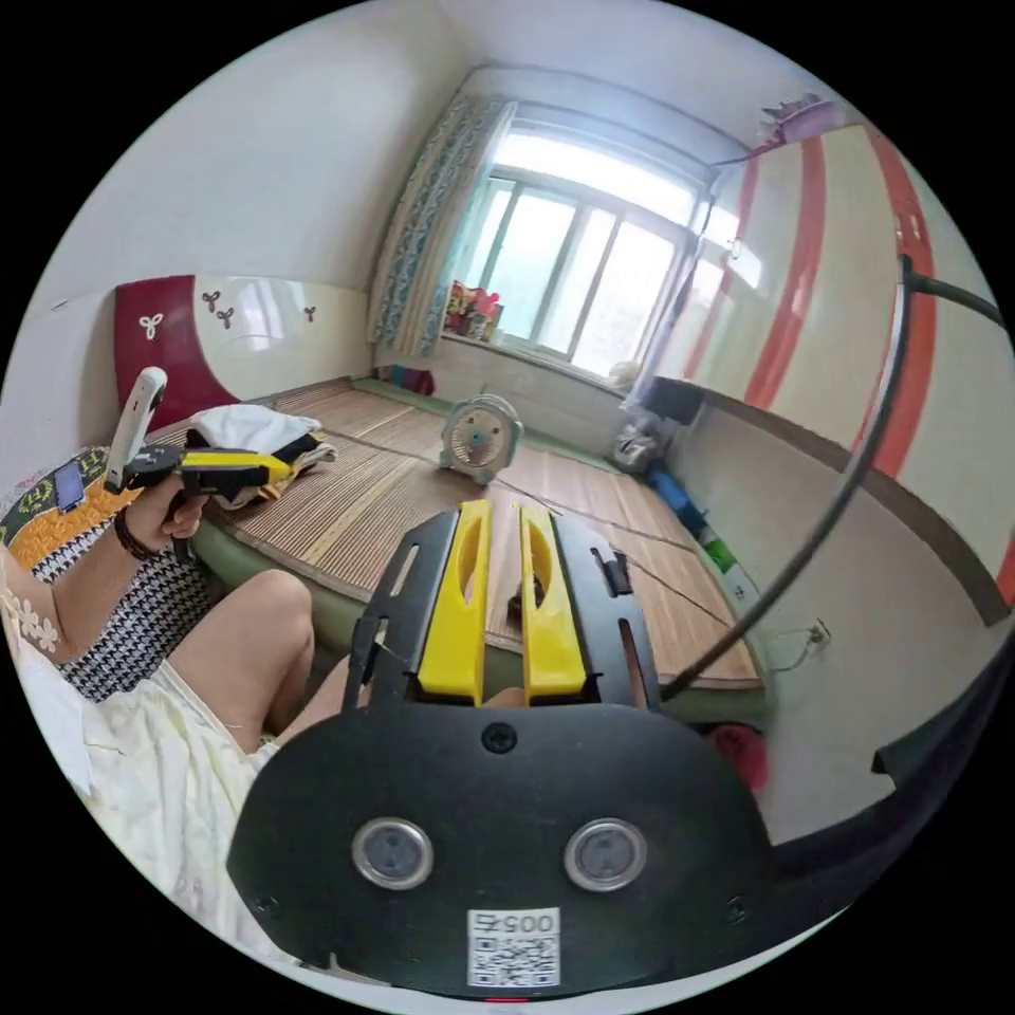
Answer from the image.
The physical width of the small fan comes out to 31 centimeters.
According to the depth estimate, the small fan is 121 centimeters from the camera.
